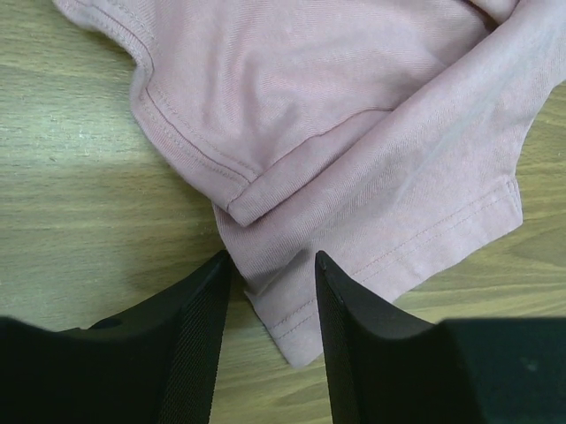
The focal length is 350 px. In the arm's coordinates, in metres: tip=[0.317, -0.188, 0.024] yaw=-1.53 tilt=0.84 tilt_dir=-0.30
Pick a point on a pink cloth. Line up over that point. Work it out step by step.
Pink cloth: pixel (350, 128)
Spot straight below the gripper: (270, 259)
Gap right in the image ≈ 0.028 m
Gap up in the image ≈ 0.054 m
Image right, in the arm's axes = (cos(yaw), sin(yaw)) = (cos(-1.53), sin(-1.53)) = (0.041, -0.999)
Image up, in the arm's axes = (-sin(yaw), cos(yaw)) = (0.999, 0.041)
Move = gap right × image right + gap up × image up = 0.028 × (0.041, -0.999) + 0.054 × (0.999, 0.041) = (0.055, -0.026) m
Target = tip + move = (0.317, -0.188) + (0.055, -0.026) = (0.372, -0.214) m
Distance to move = √(0.055² + (-0.026)²) = 0.061 m
Lined up already (within 0.02 m)? 0.061 ≥ 0.02, so no
